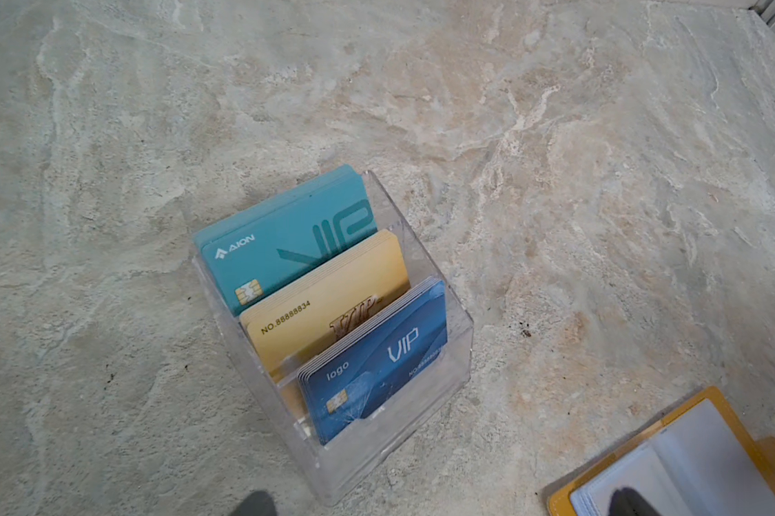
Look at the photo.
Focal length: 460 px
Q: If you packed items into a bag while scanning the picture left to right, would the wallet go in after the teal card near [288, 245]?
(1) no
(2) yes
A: 2
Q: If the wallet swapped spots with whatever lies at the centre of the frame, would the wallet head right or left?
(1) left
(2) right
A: 1
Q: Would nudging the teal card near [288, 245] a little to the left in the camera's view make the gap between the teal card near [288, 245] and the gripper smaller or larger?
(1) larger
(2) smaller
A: 1
